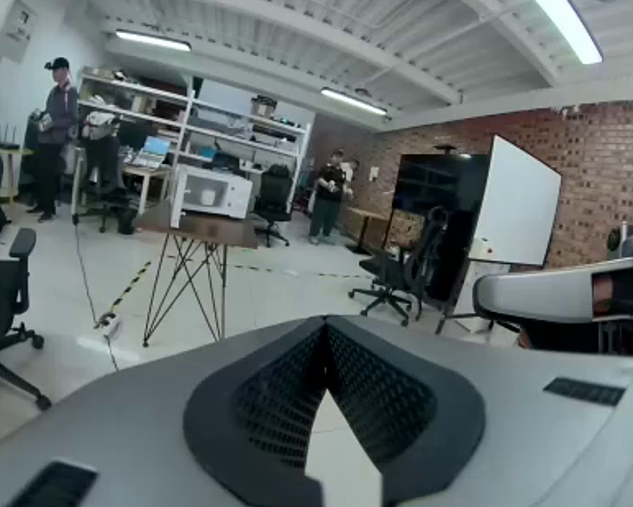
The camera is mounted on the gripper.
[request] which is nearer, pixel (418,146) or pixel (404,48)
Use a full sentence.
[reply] Comparing pixel (418,146) with pixel (404,48), the nearer to the camera is pixel (404,48).
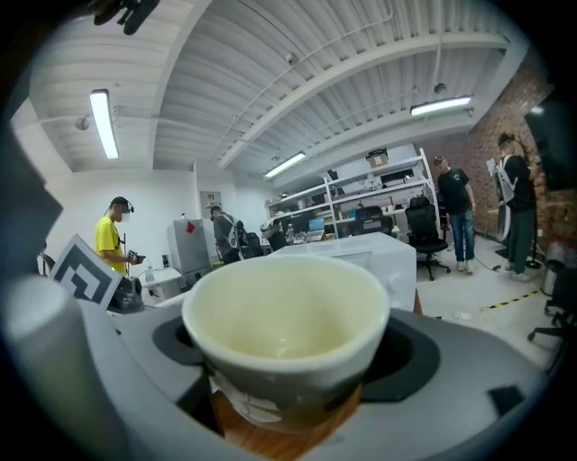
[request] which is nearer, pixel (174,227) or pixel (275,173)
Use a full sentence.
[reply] Comparing pixel (174,227) with pixel (275,173), the nearer to the camera is pixel (174,227).
